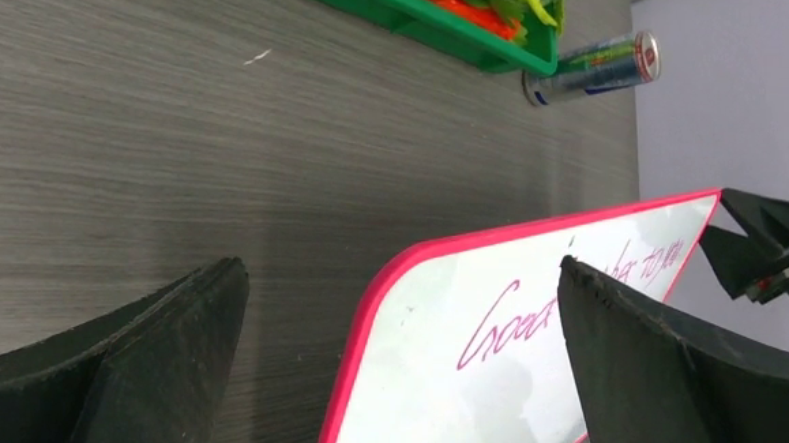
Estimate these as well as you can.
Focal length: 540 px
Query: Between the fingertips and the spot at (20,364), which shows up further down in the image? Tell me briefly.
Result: In the image, the spot at (20,364) appears further down.
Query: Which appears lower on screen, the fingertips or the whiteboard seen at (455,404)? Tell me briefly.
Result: In the image, the whiteboard seen at (455,404) appears lower than the fingertips.
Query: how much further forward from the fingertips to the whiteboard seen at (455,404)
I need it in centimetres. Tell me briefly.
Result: Approximately 1.7 centimetres.
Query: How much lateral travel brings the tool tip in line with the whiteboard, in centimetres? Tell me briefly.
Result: Best guess: 2.6 centimetres to the right.
